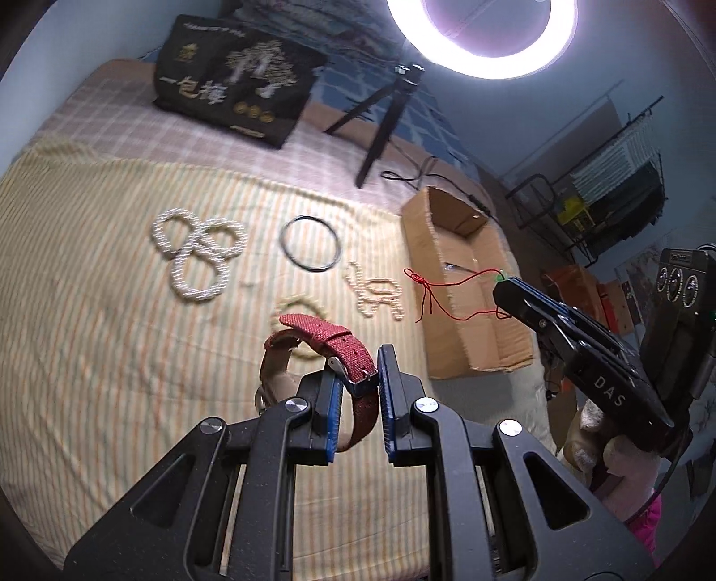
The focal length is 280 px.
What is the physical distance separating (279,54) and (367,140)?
10.33 inches

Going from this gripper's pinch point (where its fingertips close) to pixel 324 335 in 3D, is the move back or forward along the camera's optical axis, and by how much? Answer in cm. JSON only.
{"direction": "back", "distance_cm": 2.3}

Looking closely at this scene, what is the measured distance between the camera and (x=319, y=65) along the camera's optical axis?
26.0 cm

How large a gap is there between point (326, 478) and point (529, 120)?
2242 mm

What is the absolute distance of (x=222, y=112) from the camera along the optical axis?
0.282 m

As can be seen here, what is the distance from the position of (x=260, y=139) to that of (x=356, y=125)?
0.757 feet

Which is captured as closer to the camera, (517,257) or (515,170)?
(517,257)

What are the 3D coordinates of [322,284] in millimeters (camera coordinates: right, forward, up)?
(-38, 286, -3)

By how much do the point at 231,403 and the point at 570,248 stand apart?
137.19 inches

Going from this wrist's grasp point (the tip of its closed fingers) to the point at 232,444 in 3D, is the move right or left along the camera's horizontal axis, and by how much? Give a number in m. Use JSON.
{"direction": "left", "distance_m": 0.036}

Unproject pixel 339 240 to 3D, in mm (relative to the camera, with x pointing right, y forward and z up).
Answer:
(-22, 323, 49)

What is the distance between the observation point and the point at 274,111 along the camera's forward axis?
29.3 cm

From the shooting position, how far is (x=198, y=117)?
0.286m

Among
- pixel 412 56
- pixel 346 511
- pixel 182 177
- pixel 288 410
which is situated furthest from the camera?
pixel 412 56

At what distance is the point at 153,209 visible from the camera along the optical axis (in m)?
0.215

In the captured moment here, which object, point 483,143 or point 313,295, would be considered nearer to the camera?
point 313,295

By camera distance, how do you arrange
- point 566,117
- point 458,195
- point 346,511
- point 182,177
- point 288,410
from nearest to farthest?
point 288,410
point 346,511
point 182,177
point 458,195
point 566,117

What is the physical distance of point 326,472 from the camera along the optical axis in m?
0.200

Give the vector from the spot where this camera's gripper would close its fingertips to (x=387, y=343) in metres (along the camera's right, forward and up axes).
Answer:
(0.031, 0.164, -0.031)

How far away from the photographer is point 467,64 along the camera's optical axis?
0.865 ft

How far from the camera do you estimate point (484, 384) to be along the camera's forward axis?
13.66 inches

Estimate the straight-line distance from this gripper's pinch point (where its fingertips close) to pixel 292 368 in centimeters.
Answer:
12.2

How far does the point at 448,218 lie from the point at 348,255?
211mm

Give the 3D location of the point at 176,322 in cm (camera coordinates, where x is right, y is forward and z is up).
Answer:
(-15.2, 19.3, -3.4)

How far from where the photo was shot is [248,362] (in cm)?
21.3

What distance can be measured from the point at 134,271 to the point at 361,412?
0.736ft

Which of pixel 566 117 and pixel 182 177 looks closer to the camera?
pixel 182 177
